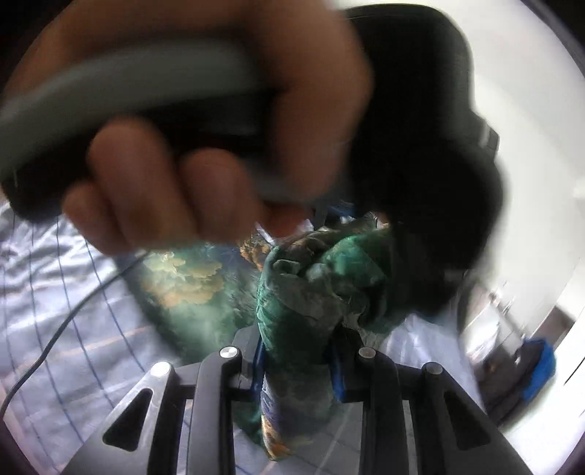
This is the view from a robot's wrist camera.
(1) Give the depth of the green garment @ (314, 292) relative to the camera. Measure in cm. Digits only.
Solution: 9.0
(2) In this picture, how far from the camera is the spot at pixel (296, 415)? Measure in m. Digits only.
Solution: 0.098
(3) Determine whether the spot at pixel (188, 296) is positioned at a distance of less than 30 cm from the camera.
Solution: Yes
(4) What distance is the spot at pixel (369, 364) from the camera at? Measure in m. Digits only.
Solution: 0.075
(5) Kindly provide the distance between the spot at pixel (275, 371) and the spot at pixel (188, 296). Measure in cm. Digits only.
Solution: 13.7
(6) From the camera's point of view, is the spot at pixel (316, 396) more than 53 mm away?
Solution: Yes
